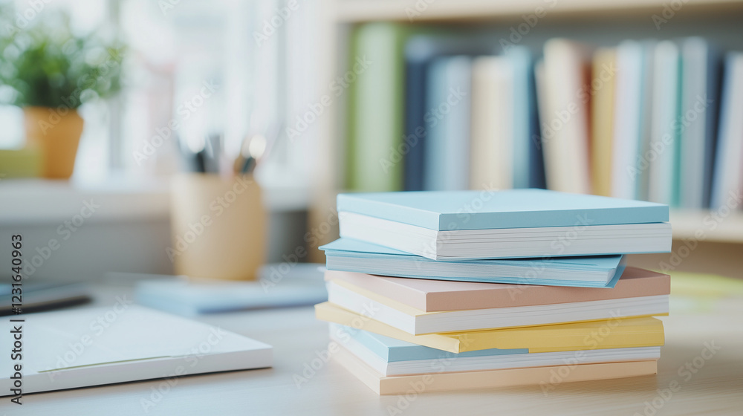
Q: The green book located at (377,108), length end to end (centimetres)? Answer in a sentence.
A: The overall length of the green book located at (377,108) works out to 21.0cm.
Q: Next: overall length of the blue notepad located at (505,224). (in centimetres) Answer in a sentence.
A: In real life, the blue notepad located at (505,224) is about 20.7cm long.
Q: what length is the light blue notebook located at (500,209)
(in centimetres) Answer in a sentence.
A: At full length, the light blue notebook located at (500,209) measures close to 20.9cm.
Q: How long is the yellow notebook located at (517,334) from one end to the other (centimetres)? Answer in a sentence.
A: The length of the yellow notebook located at (517,334) is about 21.9cm.
